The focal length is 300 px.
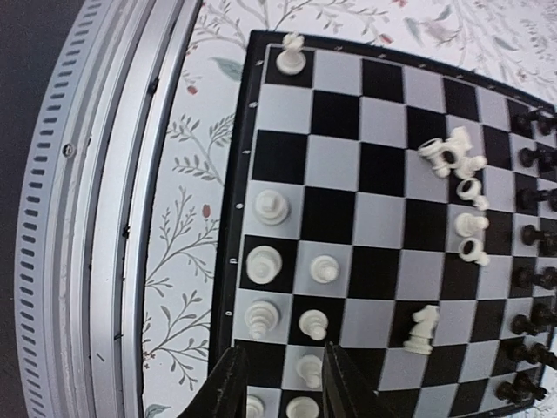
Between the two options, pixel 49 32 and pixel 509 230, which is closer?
pixel 509 230

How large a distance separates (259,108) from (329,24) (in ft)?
0.327

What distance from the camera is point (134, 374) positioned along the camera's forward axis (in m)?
0.173

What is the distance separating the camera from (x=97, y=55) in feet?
0.638

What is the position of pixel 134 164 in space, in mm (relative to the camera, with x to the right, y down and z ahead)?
(-102, -30, 190)

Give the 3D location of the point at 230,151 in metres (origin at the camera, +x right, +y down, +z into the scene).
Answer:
(-0.030, -0.033, 0.173)

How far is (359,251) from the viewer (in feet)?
0.549

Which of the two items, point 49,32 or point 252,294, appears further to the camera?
point 49,32

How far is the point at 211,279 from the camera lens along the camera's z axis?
0.595 ft

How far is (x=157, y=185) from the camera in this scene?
18.6 centimetres

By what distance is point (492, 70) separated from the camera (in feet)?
0.657

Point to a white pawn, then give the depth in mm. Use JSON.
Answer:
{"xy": [309, 370], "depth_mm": 159}

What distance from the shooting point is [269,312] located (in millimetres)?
160

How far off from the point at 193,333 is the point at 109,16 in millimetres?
273

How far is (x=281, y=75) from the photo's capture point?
178 mm

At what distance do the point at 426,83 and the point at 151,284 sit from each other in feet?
0.766

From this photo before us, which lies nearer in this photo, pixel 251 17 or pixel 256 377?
pixel 256 377

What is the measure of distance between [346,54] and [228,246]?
14.7cm
